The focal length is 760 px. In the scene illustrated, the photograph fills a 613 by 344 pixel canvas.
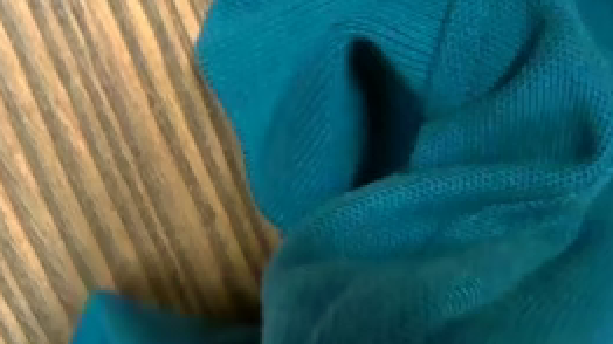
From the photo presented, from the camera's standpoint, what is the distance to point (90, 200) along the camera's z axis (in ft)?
0.60

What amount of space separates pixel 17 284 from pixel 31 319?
1.0 centimetres

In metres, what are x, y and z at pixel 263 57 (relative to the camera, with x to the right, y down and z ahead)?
(-0.010, -0.027, 0.180)

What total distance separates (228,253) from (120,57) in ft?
0.19

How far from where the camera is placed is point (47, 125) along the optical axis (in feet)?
0.58

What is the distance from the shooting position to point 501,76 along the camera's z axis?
17.9 cm

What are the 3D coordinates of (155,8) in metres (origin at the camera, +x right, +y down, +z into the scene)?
(-0.035, -0.037, 0.176)

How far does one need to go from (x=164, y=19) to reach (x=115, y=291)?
6.9cm

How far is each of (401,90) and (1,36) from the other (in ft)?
0.30

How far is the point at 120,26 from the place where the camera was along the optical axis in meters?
0.17

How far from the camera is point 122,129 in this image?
182mm

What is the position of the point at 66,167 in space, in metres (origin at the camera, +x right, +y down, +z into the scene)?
(-0.057, -0.001, 0.180)

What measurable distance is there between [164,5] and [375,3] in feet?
0.16

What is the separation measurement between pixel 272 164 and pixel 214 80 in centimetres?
2.5

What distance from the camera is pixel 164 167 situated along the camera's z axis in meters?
0.19

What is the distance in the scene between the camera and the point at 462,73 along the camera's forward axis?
17.9cm

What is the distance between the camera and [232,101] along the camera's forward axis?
183 millimetres

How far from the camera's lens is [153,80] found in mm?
181
